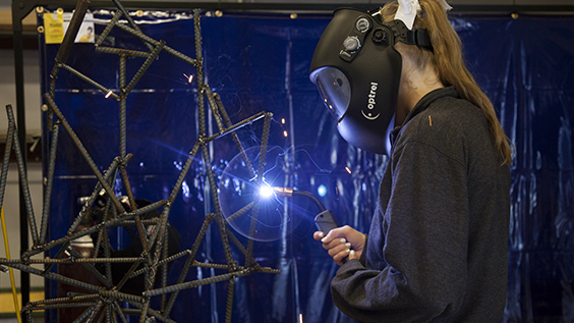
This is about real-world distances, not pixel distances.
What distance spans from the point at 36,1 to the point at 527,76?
270 centimetres

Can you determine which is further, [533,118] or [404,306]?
[533,118]

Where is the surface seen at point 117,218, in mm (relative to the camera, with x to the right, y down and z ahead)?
(-549, 185, 1403)

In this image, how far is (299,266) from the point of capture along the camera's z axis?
2398 mm

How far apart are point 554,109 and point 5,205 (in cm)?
352

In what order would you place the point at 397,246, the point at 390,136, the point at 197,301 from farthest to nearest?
the point at 197,301 > the point at 390,136 > the point at 397,246

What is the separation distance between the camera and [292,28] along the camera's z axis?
2.39 meters

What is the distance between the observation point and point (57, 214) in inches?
90.3

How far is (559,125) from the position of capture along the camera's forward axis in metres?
2.46

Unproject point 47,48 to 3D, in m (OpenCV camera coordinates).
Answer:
(-1.25, -0.59, 2.27)

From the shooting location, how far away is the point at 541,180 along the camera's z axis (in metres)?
2.46

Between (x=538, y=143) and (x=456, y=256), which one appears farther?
(x=538, y=143)

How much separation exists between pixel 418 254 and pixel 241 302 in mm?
1722

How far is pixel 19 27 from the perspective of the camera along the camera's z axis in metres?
2.23

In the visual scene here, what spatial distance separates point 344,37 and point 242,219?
87cm

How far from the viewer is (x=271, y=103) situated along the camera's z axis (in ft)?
7.80

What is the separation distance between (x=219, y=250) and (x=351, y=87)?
151cm

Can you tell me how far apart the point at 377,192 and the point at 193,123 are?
109 centimetres

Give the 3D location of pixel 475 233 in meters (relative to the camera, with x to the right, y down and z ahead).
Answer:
(0.41, 0.16, 0.93)

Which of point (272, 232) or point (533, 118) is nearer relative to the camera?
point (272, 232)

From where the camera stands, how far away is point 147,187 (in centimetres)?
234

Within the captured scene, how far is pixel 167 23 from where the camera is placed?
2.33 m

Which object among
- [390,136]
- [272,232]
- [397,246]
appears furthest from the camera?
[272,232]
